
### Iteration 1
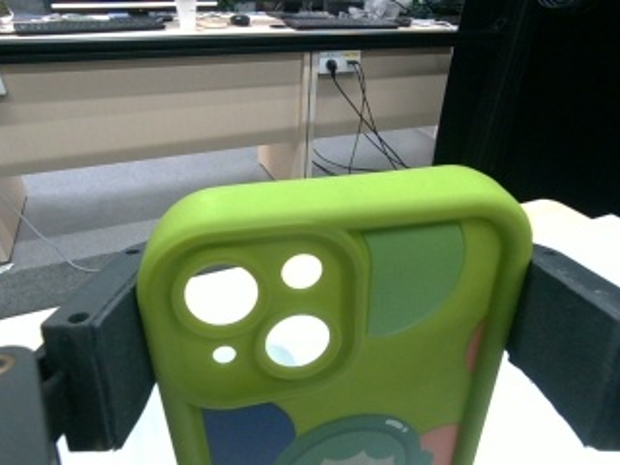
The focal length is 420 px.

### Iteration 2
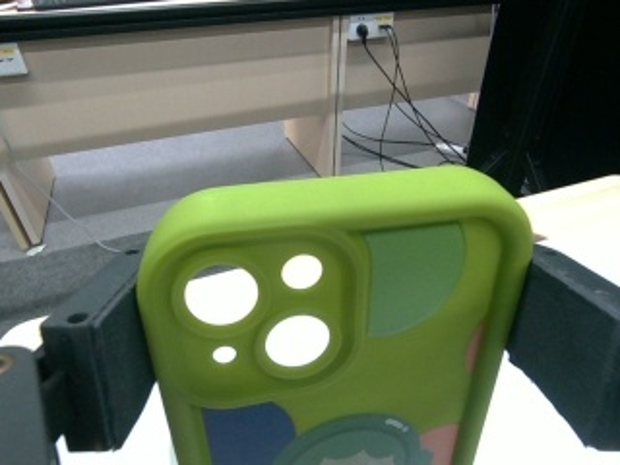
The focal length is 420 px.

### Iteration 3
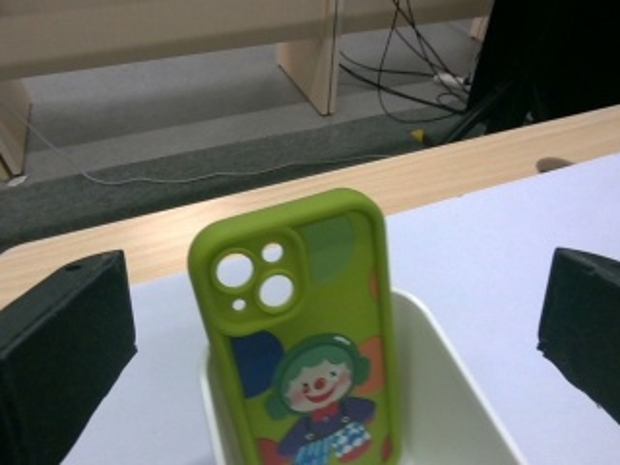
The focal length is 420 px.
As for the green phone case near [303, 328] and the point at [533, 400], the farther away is the point at [533, 400].
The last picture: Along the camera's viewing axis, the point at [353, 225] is 6.3 inches out.
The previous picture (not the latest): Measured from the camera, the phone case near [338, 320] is 3.0 inches away.
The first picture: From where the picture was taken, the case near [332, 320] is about 3.0 inches away.
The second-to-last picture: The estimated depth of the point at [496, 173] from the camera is 58.9 inches.
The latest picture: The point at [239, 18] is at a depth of 55.9 inches.
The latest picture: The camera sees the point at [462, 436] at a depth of 6.6 inches.
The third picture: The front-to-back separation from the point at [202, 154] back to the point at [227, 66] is 22.0 inches.
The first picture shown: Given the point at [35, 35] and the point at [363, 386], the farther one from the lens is the point at [35, 35].
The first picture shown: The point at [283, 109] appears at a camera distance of 65.5 inches.
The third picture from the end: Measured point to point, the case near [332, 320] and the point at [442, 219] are 1.1 inches apart.
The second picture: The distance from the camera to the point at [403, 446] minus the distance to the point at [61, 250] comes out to -55.2 inches.
